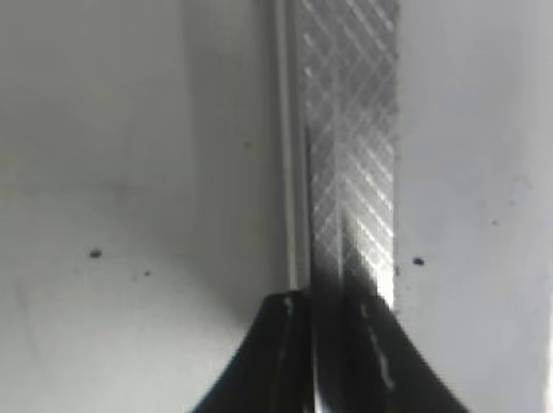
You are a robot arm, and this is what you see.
The surface at [457, 229] sits 12 cm from the camera.
Relative to the camera, the silver frame strip near [344, 54] sits at a depth of 10 cm.
Along the camera's viewing axis, the surface at [318, 168] is 11 cm out.
